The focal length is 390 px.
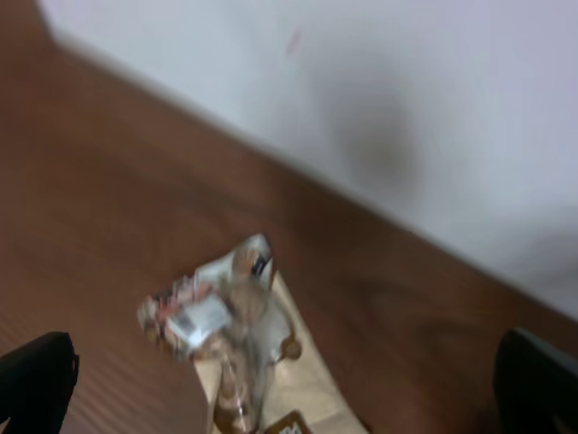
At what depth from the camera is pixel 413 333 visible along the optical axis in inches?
16.80

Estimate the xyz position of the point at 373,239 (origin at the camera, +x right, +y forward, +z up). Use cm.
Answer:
(9.8, 46.6, -2.6)

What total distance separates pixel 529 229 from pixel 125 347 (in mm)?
405

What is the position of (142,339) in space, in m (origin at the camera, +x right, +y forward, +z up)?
(-0.147, 0.380, -0.122)

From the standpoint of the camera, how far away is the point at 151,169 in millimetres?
458

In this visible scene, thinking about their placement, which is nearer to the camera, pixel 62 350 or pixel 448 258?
pixel 62 350

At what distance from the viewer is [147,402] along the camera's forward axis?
14.09 inches

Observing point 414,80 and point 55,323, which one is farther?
point 55,323

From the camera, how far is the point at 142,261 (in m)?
0.411

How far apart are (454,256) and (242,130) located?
29.7 centimetres

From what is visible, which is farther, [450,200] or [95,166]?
[95,166]

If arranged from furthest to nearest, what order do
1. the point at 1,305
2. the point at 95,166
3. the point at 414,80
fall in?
the point at 95,166, the point at 1,305, the point at 414,80

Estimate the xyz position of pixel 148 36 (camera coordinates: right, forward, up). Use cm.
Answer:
(-16.2, 43.6, 20.7)

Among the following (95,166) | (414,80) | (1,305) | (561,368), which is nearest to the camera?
(561,368)

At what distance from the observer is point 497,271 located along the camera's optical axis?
1.527 ft

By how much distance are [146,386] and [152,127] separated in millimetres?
303

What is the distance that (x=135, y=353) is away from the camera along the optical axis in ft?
1.225

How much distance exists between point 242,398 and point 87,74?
44.8cm

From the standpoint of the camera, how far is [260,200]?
463 mm

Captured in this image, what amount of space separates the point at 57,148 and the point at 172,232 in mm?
180

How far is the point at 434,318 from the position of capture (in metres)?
0.437

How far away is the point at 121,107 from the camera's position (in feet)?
1.600

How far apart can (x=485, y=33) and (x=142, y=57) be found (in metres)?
0.383
